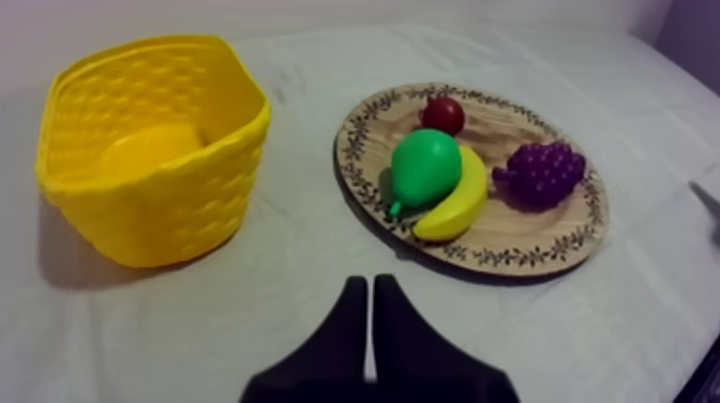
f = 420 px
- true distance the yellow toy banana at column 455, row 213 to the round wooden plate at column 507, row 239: 2.7 inches.
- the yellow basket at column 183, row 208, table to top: 4.5 inches.
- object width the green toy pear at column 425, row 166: 2.5 inches.
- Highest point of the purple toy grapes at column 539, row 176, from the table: 2.1 inches.
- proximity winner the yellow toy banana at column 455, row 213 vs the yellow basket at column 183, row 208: The yellow basket.
